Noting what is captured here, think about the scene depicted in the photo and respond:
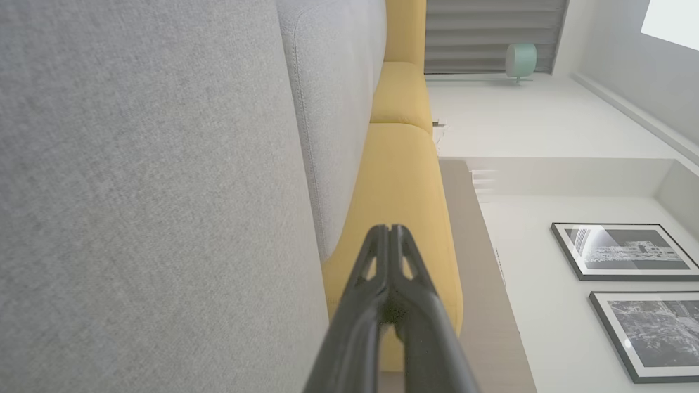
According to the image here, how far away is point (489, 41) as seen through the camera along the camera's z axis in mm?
3419

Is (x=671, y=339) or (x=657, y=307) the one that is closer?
(x=671, y=339)

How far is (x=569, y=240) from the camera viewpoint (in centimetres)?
169.0

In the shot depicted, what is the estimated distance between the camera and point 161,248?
19.1 centimetres

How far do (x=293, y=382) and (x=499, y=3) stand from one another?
3847 millimetres

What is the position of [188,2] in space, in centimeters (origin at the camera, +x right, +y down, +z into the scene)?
(-9.5, -11.5, 21.3)

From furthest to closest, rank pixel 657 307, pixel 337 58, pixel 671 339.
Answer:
pixel 657 307 > pixel 671 339 > pixel 337 58

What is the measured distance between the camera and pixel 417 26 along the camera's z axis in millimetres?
2647

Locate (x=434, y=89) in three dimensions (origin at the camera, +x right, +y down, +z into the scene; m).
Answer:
(0.789, -0.996, 3.156)

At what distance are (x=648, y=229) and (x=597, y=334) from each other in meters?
0.877

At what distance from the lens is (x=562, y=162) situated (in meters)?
1.960

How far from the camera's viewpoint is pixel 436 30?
3.435 metres

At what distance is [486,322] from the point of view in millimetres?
1078

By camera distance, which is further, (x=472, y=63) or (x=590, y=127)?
(x=472, y=63)

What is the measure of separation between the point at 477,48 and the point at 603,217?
231.9 centimetres

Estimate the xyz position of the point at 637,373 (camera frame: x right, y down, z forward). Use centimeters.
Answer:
(103.4, 64.1, 108.9)

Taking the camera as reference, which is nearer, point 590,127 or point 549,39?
point 590,127

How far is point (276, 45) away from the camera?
0.374 meters

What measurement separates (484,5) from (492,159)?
211.5 cm

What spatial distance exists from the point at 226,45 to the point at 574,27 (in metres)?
4.036

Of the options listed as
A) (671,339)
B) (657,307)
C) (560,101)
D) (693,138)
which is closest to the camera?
(671,339)

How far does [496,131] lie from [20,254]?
2.505 m

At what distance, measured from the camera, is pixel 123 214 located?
0.168m
